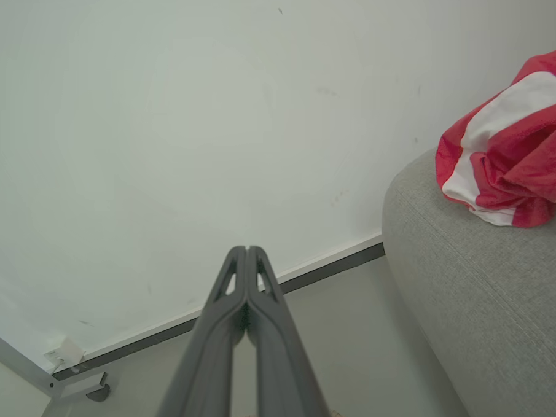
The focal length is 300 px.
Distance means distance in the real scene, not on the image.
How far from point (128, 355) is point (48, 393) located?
0.779ft

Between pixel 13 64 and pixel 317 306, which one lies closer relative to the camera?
pixel 13 64

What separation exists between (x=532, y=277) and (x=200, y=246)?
0.652 meters

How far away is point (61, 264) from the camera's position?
0.750 metres

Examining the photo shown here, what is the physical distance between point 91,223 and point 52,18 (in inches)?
16.63

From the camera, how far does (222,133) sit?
62.9 cm

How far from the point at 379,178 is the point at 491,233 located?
1.424 ft

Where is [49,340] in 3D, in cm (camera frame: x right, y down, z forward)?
(-75.3, 43.3, 88.0)

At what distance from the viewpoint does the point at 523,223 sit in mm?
253

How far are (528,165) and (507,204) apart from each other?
0.050 m

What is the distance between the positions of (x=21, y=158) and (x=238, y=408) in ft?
2.355

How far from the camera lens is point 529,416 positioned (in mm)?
194

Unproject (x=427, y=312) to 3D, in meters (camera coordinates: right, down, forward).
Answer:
(0.168, 0.117, 0.340)

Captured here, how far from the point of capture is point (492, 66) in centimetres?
60.6

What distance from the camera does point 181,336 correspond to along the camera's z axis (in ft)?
2.876

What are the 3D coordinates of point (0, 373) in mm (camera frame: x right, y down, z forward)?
(-731, 432, 671)

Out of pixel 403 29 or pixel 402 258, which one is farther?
pixel 403 29

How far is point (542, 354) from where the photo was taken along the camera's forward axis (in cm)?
19.6

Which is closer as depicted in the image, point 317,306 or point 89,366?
point 317,306

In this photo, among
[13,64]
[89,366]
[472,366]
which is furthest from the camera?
[89,366]

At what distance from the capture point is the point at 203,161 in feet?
2.140

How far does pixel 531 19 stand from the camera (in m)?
0.572

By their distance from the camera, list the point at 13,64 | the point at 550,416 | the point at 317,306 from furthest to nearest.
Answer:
1. the point at 317,306
2. the point at 13,64
3. the point at 550,416
